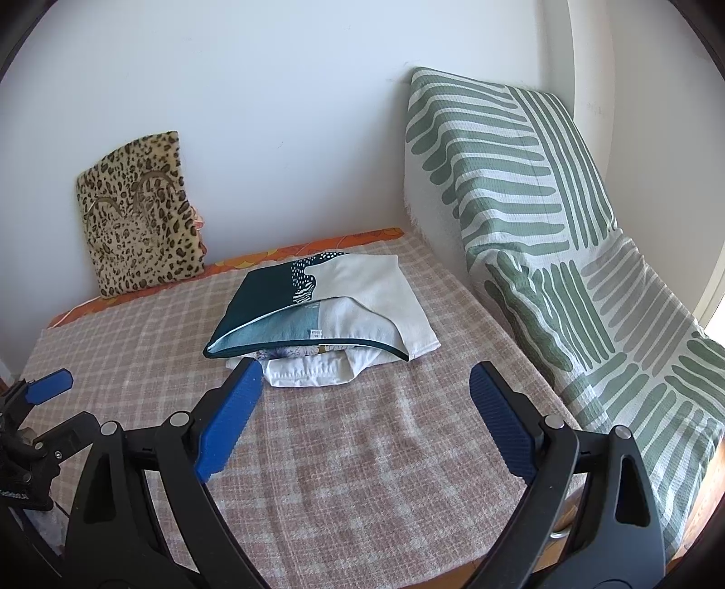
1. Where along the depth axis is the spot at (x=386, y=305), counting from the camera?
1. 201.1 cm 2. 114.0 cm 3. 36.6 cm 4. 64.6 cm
3.
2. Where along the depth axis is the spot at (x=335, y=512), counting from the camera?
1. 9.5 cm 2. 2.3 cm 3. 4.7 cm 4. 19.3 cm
4.
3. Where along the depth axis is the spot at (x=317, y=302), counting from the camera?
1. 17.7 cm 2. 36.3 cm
2.
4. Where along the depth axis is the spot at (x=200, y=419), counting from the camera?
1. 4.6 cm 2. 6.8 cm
2.
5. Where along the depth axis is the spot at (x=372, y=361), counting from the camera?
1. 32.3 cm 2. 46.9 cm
1.
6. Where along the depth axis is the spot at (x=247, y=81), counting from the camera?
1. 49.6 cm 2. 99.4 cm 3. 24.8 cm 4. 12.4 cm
1.
